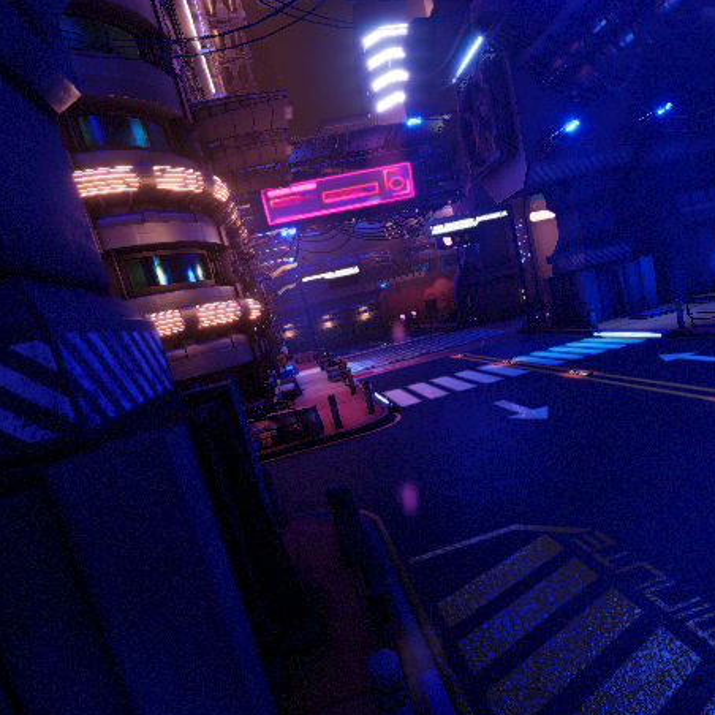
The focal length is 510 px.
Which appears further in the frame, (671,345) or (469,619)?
(671,345)

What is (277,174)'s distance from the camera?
110 feet

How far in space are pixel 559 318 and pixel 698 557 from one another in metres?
24.6

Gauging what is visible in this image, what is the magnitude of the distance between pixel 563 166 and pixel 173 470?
84.0ft

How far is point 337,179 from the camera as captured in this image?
42.2 metres

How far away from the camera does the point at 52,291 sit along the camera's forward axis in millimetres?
4346

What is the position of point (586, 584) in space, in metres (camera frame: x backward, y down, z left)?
(-5.09, 2.47, -2.49)

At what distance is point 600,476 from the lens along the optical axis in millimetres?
7636

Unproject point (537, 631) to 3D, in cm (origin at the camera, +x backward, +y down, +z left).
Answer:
(-458, 269, -176)

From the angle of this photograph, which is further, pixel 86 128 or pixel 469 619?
pixel 86 128

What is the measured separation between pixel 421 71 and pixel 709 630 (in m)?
48.4

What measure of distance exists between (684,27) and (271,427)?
1991 centimetres

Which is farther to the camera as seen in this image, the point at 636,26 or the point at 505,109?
the point at 505,109

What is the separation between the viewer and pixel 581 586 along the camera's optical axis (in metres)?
5.09

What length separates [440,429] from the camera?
42.5 ft

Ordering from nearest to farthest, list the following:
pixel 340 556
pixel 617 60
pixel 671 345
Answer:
pixel 340 556, pixel 671 345, pixel 617 60

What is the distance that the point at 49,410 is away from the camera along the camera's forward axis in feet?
12.2

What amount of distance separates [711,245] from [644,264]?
4.17m

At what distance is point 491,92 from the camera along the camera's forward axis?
23.8 m

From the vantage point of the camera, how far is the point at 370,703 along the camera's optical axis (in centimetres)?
404

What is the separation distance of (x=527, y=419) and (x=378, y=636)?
805 centimetres

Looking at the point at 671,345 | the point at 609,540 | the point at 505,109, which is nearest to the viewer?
the point at 609,540

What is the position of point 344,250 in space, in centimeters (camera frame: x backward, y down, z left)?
(-7510, -1497, 154)
